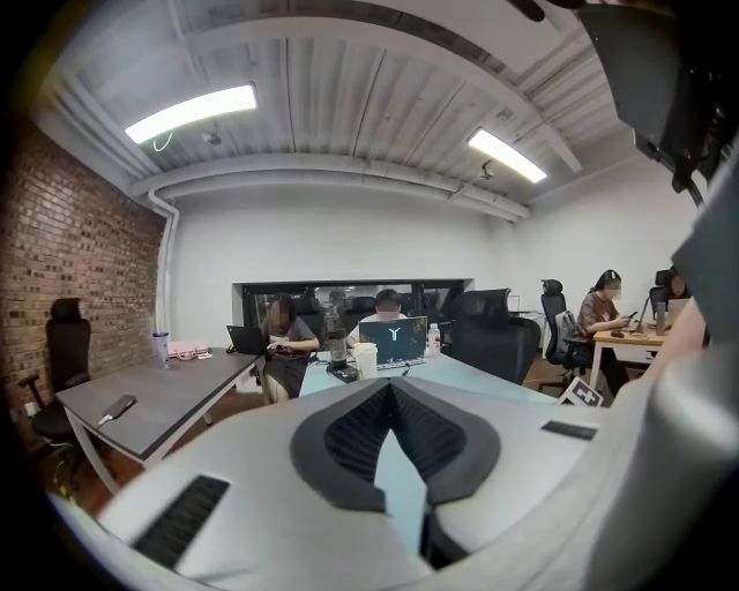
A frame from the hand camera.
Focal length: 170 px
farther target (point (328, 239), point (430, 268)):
Point (430, 268)
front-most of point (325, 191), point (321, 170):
Point (321, 170)
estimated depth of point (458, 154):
1.65 metres
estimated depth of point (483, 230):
2.60 metres
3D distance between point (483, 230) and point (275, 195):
3.17 metres
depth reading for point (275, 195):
1.76 metres
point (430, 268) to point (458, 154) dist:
1.52 metres
